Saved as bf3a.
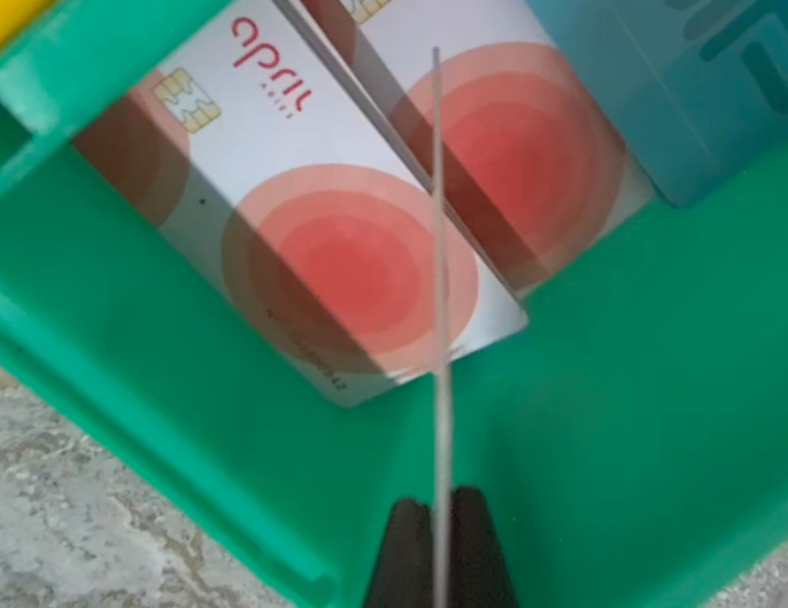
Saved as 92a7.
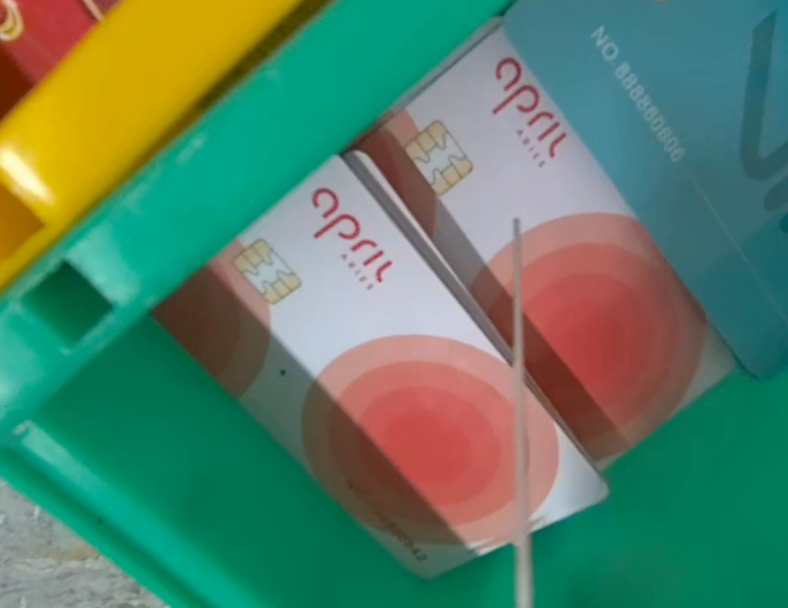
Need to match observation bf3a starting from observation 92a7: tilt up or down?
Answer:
Down
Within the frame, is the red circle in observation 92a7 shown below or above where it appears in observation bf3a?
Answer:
Below
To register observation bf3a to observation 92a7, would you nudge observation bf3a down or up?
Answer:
Down
